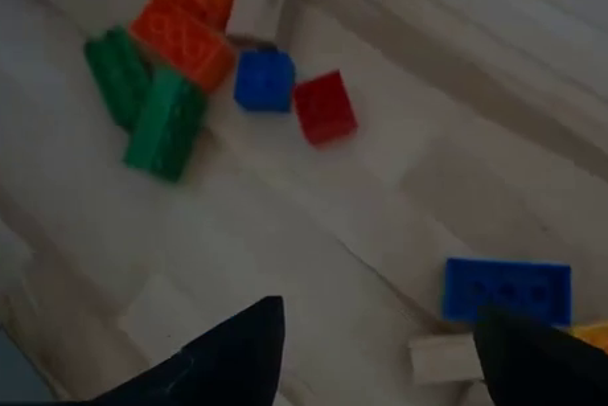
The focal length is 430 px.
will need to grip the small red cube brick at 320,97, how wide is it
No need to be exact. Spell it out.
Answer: Three centimetres.
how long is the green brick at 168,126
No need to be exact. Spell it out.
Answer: Six centimetres.
